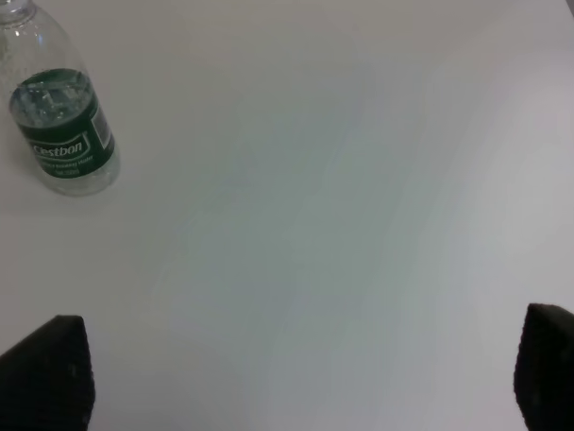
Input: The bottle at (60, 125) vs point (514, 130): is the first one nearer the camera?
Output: Yes.
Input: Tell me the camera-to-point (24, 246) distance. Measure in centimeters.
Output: 40.2 cm from the camera.
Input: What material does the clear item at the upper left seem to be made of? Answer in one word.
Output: Plastic
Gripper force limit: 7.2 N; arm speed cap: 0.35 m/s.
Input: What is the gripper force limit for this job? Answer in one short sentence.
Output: The gripper force limit is 7.2 N.
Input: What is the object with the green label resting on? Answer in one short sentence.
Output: It is resting on a plain, pale surface.
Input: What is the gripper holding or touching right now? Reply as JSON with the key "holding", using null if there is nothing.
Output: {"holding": null}
